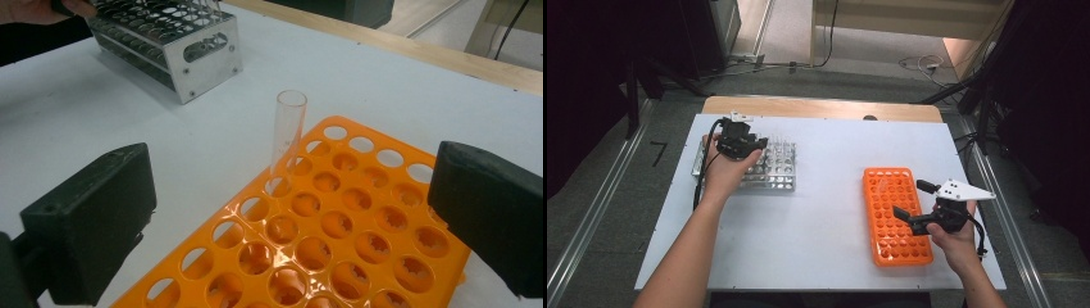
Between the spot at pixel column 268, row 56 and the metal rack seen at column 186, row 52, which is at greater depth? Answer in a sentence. Out of the spot at pixel column 268, row 56 and the metal rack seen at column 186, row 52, the one further from the camera is the spot at pixel column 268, row 56.
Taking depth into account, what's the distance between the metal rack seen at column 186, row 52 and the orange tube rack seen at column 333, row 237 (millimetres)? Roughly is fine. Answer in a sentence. The metal rack seen at column 186, row 52 and the orange tube rack seen at column 333, row 237 are 267 millimetres apart.
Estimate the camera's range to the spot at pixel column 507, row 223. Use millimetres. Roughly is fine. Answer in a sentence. The spot at pixel column 507, row 223 appears at a camera distance of 64 millimetres.
